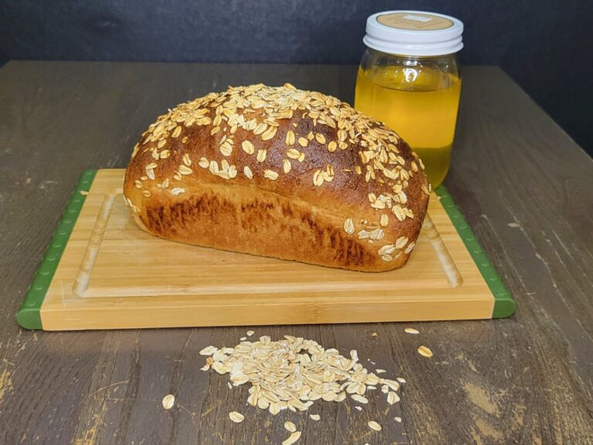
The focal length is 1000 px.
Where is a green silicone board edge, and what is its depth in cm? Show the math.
Location: (53, 256)
Edge pixels: (24, 326), (89, 170)
Apparent size = √((89 − 24)² + (326 − 170)²) = 169 px
Real size ≈ 12.0 cm
Distance from the camera = focal length × real size / apparent size = 1000 × 12.0 / 169 = 71.0 cm
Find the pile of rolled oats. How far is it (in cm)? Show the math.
Location: (297, 376)
Edge pixels: (206, 362), (398, 388)
Apparent size = √((398 − 206)² + (388 − 362)²) = 194 px
Real size ≈ 12.3 cm
Distance from the camera = focal length × real size / apparent size = 1000 × 12.3 / 194 = 63.4 cm
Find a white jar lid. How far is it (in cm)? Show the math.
Location: (414, 33)
Edge pixels: (367, 31), (460, 35)
Apparent size = √((460 − 367)² + (35 − 31)²) = 93 px
Real size ≈ 7.1 cm
Distance from the camera = focal length × real size / apparent size = 1000 × 7.1 / 93 = 76.3 cm
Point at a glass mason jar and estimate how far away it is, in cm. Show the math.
Location: (413, 82)
Edge pixels: (399, 11), (435, 187)
Apparent size = √((435 − 399)² + (187 − 11)²) = 180 px
Real size ≈ 14.1 cm
Distance from the camera = focal length × real size / apparent size = 1000 × 14.1 / 180 = 78.3 cm
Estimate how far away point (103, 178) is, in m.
0.827
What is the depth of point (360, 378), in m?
0.631
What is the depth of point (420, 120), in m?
0.792
